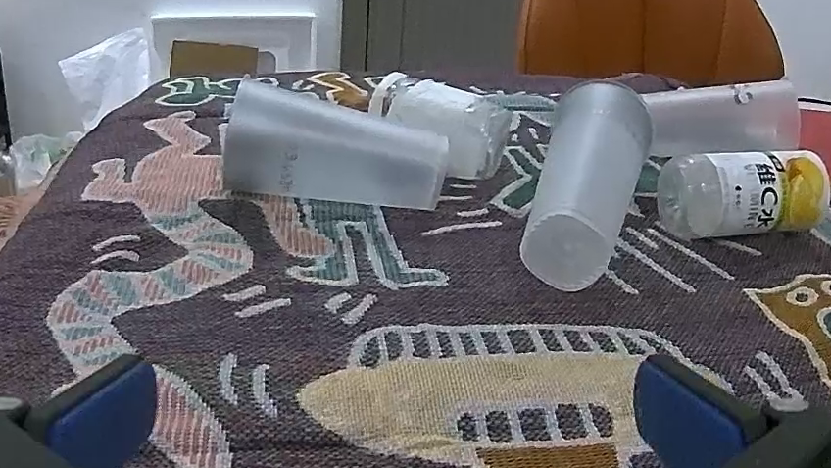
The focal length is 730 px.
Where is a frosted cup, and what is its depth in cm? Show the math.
Pixel: (599, 144)
Opposite edges: (542, 171), (632, 200)
Apparent size = √((632 − 542)² + (200 − 171)²) = 95 px
Physical size ≈ 6.3 cm
Depth = focal length × physical size ÷ apparent size = 730 × 6.3 ÷ 95 = 48.4 cm
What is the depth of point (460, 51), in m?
2.037
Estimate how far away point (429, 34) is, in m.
2.004
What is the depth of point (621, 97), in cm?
54.1
